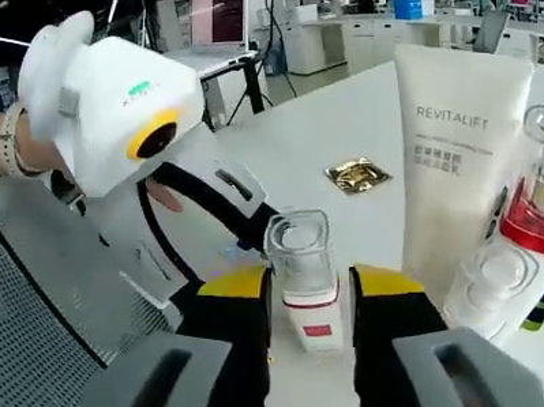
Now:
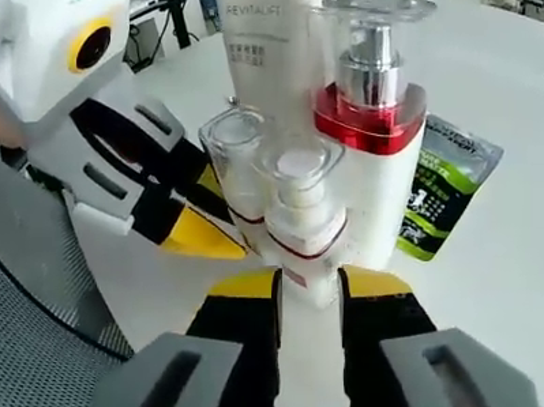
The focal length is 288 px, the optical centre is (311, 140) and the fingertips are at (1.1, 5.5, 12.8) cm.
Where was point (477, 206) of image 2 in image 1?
out of view
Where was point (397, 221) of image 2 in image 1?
[533, 306]
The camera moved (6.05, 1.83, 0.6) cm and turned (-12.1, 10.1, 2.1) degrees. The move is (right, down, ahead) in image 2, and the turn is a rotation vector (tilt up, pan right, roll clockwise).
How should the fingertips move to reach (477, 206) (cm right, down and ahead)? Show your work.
In image 1: out of view, so can't triangulate
Depth by eye ≈ 20.6 cm
Right of the camera ≈ 13.7 cm
Down from the camera ≈ 5.5 cm
Offset = (right, down, depth) − fingertips = (13.7, 5.5, 20.6) − (1.1, 5.5, 12.8) = (12.6, 0.0, 7.8) cm
Between the fingers? no
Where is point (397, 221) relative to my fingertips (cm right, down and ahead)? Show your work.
In image 1: (533, 306)
Lens distortion: too large to triangulate
Depth by eye ≈ 13.5 cm
Right of the camera ≈ 4.3 cm
Down from the camera ≈ 4.0 cm
Offset = (right, down, depth) − fingertips = (4.3, 4.0, 13.5) − (1.1, 5.5, 12.8) = (3.2, -1.5, 0.7) cm
Between the fingers? maybe
